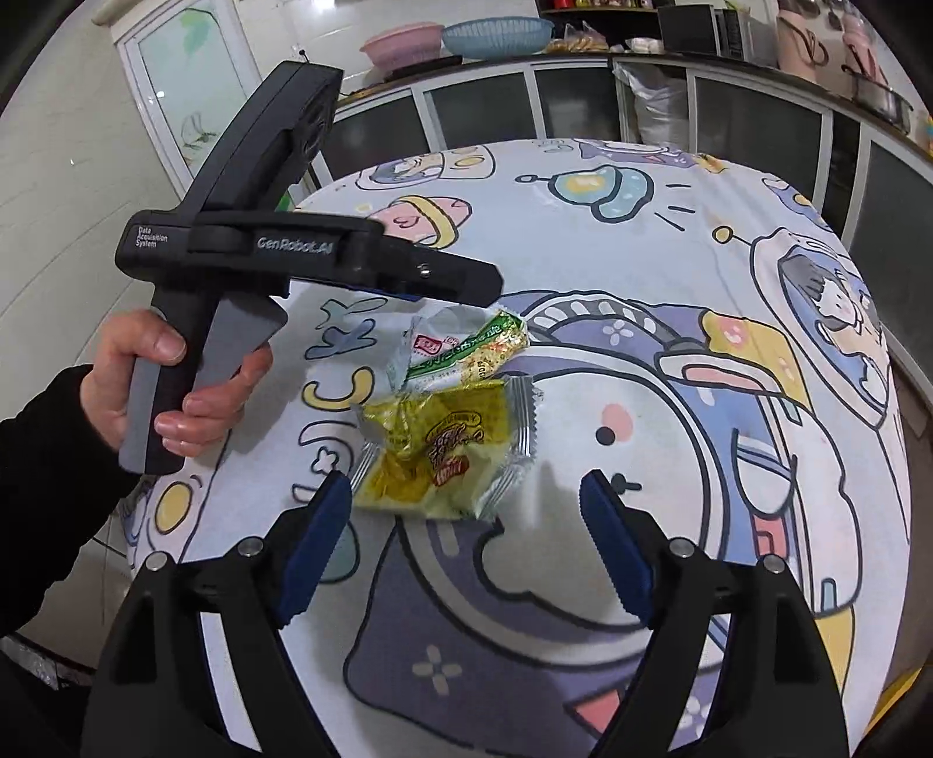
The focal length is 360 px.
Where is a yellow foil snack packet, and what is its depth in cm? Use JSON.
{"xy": [445, 453], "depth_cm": 14.3}
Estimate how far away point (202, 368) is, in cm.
13.1
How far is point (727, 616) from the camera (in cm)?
9.1
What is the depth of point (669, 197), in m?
0.301
